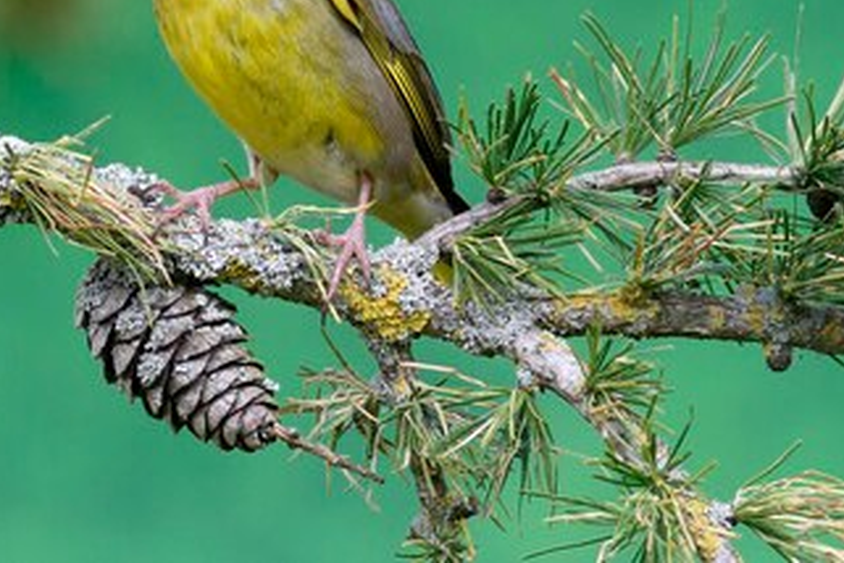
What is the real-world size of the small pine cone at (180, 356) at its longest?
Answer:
4.4 cm
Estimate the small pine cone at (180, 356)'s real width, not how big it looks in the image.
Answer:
2.4 cm
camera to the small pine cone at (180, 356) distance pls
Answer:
59.7 cm
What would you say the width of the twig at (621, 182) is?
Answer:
0.5 cm
